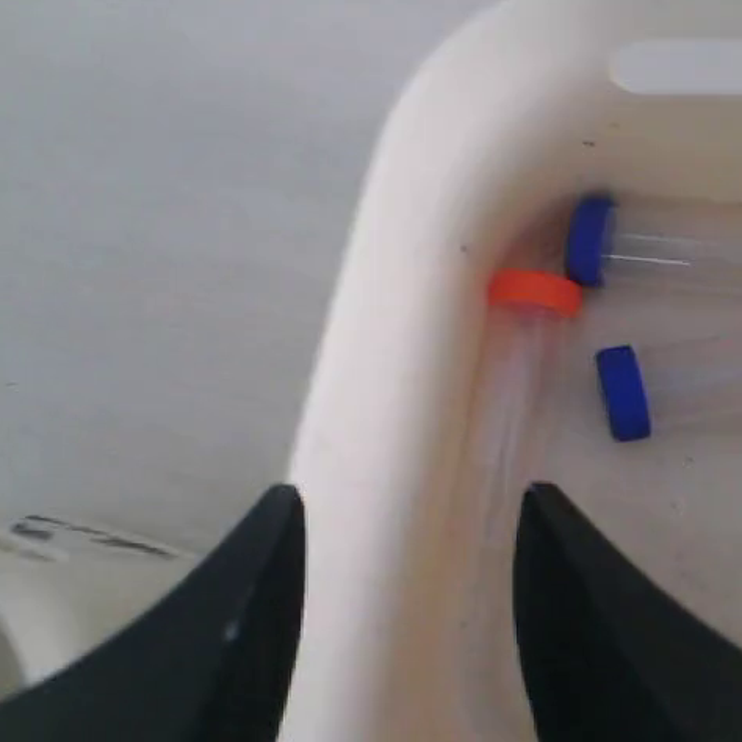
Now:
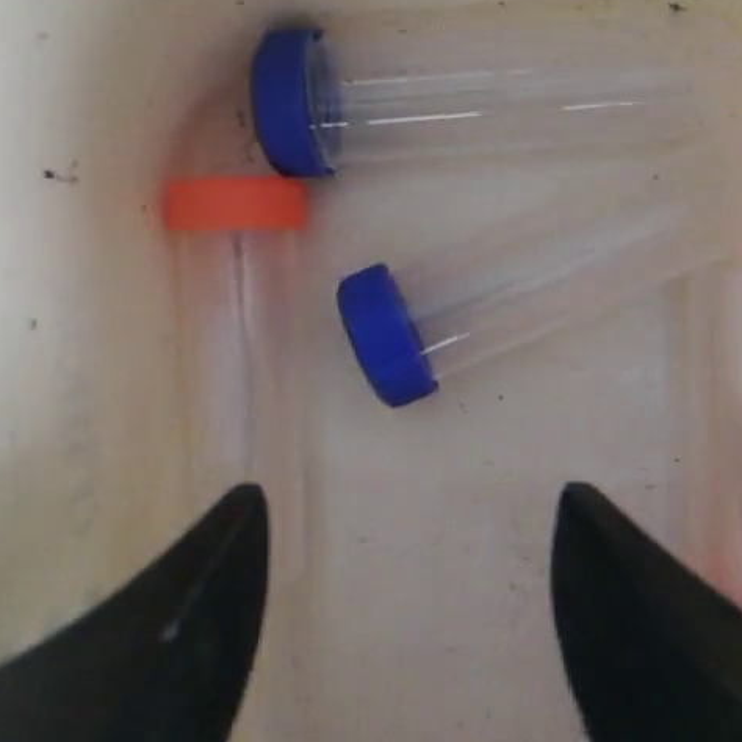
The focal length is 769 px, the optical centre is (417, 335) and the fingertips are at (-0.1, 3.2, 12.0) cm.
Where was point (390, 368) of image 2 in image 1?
[625, 411]
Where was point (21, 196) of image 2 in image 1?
[433, 256]
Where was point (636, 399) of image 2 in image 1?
out of view
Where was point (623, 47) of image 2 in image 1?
out of view
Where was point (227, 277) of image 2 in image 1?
[519, 336]
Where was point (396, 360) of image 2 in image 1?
[631, 407]
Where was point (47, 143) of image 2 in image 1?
[466, 230]
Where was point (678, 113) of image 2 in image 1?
out of view
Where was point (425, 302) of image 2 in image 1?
[654, 375]
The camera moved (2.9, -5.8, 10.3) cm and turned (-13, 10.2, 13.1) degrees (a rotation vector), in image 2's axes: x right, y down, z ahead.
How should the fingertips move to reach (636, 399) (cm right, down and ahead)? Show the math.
Match in image 1: out of view, so can't triangulate
Estimated depth ≈ 19.9 cm
Right of the camera = (x − centre x) × depth ÷ focal length = (636 − 417) × 19.9 ÷ 769 = 5.7 cm
Down from the camera = (y − centre y) × depth ÷ focal length = (399 − 335) × 19.9 ÷ 769 = 1.7 cm
Offset = (right, down, depth) − fingertips = (5.7, 1.7, 19.9) − (-0.1, 3.2, 12.0) = (5.8, -1.5, 7.9) cm
If I closed now, would that point be between the fingertips? no
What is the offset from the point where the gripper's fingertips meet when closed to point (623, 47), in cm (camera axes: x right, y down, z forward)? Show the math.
Match in image 1: out of view, so can't triangulate
Estimated depth ≈ 19.3 cm
Right of the camera = (x − centre x) × depth ÷ focal length = (623 − 417) × 19.3 ÷ 769 = 5.2 cm
Down from the camera = (y − centre y) × depth ÷ focal length = (47 − 335) × 19.3 ÷ 769 = -7.2 cm
Offset = (right, down, depth) − fingertips = (5.2, -7.2, 19.3) − (-0.1, 3.2, 12.0) = (5.3, -10.4, 7.3) cm
If I closed now, would that point be between the fingertips? no
